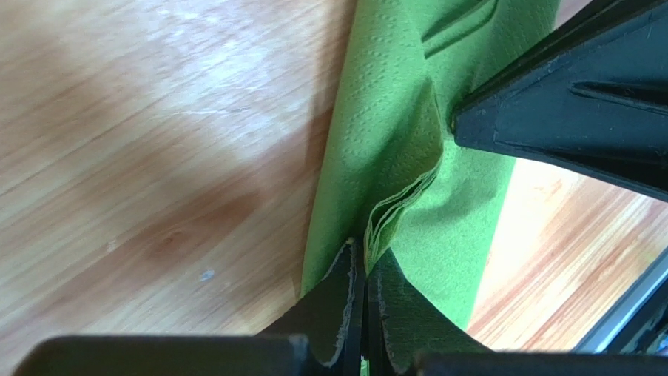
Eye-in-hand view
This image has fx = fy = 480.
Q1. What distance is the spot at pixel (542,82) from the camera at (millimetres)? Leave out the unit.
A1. 120

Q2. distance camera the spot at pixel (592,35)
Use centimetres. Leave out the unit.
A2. 10.9

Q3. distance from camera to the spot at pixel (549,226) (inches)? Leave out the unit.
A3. 9.0

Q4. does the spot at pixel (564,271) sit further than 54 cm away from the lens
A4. No.

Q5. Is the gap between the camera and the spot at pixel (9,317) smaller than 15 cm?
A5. Yes.

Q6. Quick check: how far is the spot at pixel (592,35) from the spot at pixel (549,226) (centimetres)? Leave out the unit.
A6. 13.8

